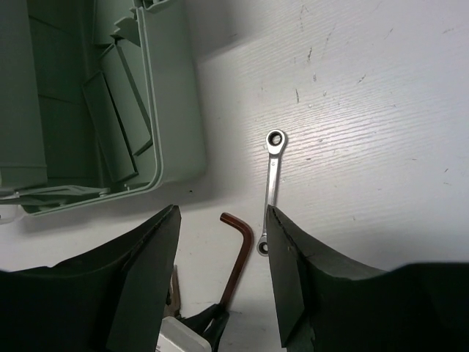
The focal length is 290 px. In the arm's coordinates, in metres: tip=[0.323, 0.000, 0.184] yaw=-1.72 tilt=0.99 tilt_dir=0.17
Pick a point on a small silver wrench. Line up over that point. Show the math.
Small silver wrench: at (275, 139)
Going straight down, the gripper lands at: (300, 201)
Gap right in the picture: about -0.026 m
Gap up in the picture: about 0.067 m
Picture right, in the arm's axes = (cos(yaw), sin(yaw)) = (cos(-1.72), sin(-1.72)) = (-0.149, -0.989)
Picture up, in the arm's axes = (-sin(yaw), cos(yaw)) = (0.989, -0.149)
Move = gap right * picture right + gap up * picture up = -0.026 * (-0.149, -0.989) + 0.067 * (0.989, -0.149) = (0.070, 0.016) m
Goal = tip + move = (0.323, 0.000) + (0.070, 0.016) = (0.393, 0.016) m
Length of the move = sqrt(0.070^2 + 0.016^2) = 0.072 m
Lined up to begin with (within 0.02 m)? 0.072 >= 0.02, so no
